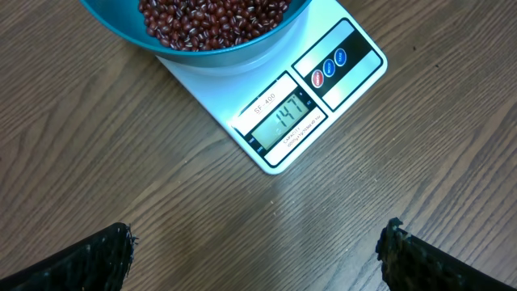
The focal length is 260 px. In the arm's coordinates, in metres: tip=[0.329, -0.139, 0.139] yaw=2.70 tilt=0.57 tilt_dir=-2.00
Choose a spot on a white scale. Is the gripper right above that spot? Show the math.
White scale: pixel (241, 89)
Spot straight below the gripper: (259, 201)
Gap right in the picture ≈ -0.017 m
Gap up in the picture ≈ 0.096 m
Picture right, in the arm's axes = (cos(yaw), sin(yaw)) = (cos(2.70), sin(2.70)) = (-0.904, 0.427)
Picture up, in the arm's axes = (-sin(yaw), cos(yaw)) = (-0.427, -0.904)
Move = gap right · picture right + gap up · picture up = -0.017 · (-0.904, 0.427) + 0.096 · (-0.427, -0.904) = (-0.026, -0.094) m
Goal = tip + move = (0.329, -0.139) + (-0.026, -0.094) = (0.303, -0.233) m
Distance to move = √((-0.026)² + (-0.094)²) = 0.098 m
Lined up (within 0.02 m)? 0.098 ≥ 0.02, so no
